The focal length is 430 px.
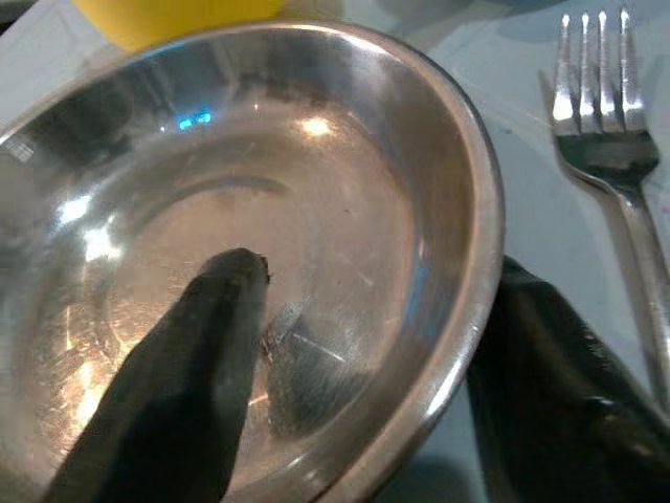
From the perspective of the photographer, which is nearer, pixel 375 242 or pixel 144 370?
pixel 144 370

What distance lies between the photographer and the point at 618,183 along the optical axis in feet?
0.338

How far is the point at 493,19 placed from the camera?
0.489 ft

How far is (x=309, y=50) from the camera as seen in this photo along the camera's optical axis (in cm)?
14.0

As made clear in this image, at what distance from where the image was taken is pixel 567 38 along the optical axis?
12.9 cm

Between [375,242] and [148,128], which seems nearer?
[375,242]

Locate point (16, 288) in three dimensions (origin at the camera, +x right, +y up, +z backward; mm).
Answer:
(-119, -15, -156)

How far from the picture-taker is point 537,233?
0.337 feet

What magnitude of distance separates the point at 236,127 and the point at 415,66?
76 mm

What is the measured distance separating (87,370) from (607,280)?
146 millimetres

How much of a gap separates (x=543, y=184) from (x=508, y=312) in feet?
0.178

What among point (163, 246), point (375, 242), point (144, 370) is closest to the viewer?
point (144, 370)

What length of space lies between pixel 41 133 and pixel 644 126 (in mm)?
216

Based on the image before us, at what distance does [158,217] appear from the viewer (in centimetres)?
16.1

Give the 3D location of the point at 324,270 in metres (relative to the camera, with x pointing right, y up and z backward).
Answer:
(-0.004, -0.007, -0.125)

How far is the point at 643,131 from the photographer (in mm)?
108

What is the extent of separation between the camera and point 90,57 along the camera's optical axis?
194 mm
